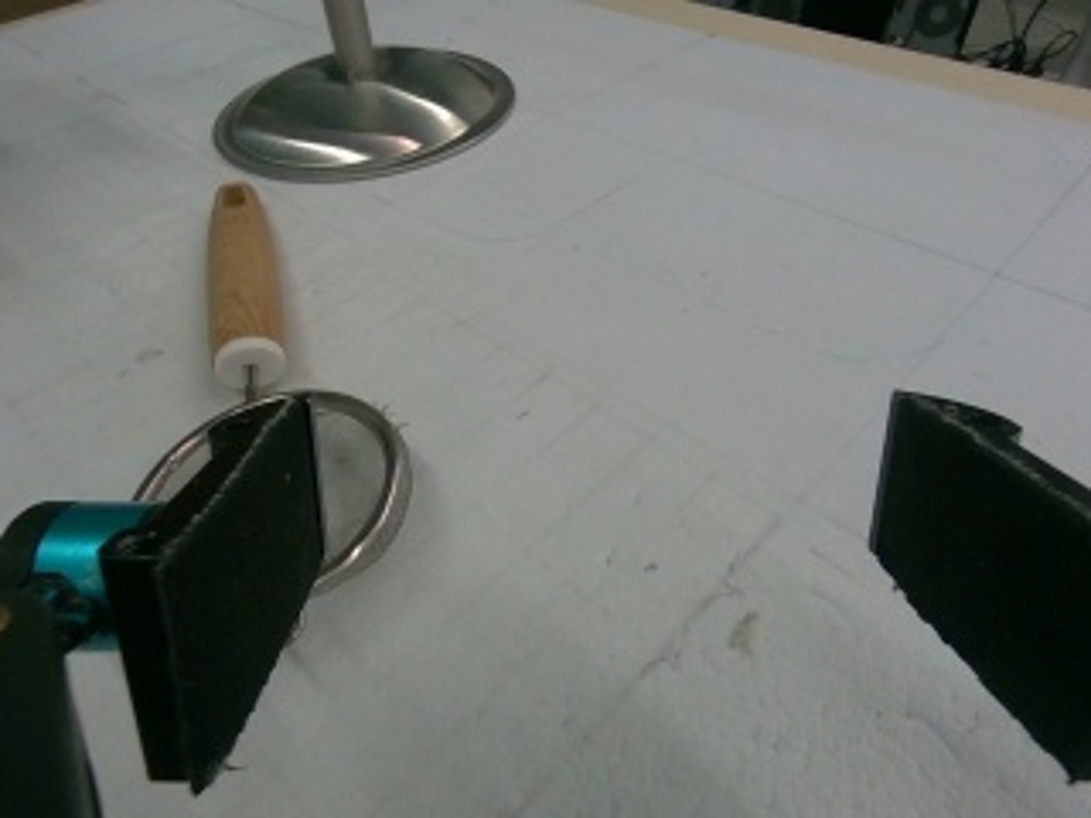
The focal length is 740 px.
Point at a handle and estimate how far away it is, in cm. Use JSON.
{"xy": [247, 356], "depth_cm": 21.3}
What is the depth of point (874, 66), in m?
0.364
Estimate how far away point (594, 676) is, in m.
0.155
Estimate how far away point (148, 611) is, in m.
0.062
